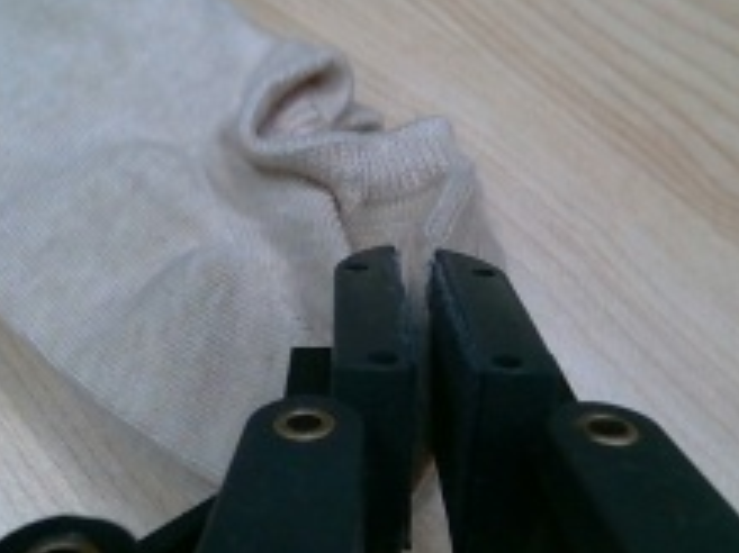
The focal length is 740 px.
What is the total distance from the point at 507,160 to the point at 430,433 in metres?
0.08

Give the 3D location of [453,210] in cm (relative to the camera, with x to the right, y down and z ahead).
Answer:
(1.5, -1.1, 12.9)

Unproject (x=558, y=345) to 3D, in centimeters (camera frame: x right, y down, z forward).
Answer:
(3.6, 1.3, 13.9)

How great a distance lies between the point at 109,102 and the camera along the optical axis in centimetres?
15.3

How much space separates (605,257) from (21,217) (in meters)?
0.11

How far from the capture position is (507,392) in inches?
2.93

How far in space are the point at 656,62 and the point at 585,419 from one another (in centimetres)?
13.5

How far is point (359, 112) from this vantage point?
0.16m

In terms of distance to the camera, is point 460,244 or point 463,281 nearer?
point 463,281

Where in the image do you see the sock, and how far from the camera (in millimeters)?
(59, 170), 139 millimeters

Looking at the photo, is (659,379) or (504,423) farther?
(659,379)

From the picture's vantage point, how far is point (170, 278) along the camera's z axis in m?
0.12

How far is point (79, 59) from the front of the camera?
0.524ft

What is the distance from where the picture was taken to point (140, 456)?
11.3 cm

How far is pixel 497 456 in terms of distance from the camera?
76 millimetres

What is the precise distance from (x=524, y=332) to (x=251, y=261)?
5.4 cm

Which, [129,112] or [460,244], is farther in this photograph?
[129,112]

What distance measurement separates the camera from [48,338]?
117 mm
